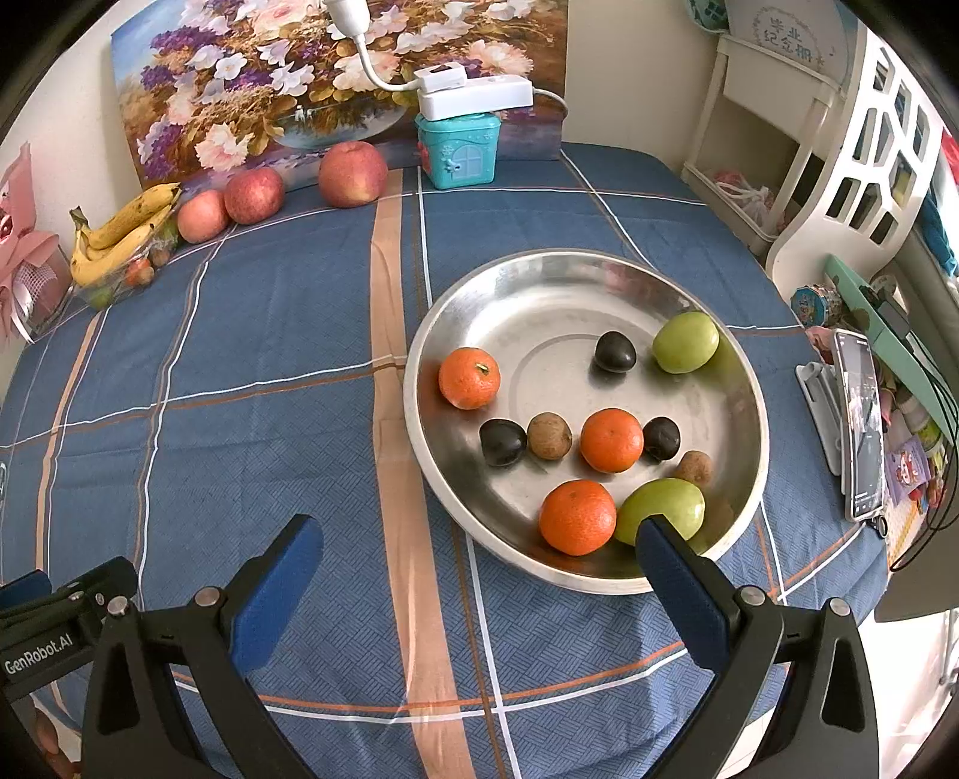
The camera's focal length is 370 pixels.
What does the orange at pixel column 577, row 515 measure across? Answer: 3.8 centimetres
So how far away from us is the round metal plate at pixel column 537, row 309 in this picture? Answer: 26.0 centimetres
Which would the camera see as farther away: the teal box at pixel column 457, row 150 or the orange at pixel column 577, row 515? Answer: the teal box
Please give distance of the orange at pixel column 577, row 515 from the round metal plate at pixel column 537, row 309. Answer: 15.7 centimetres
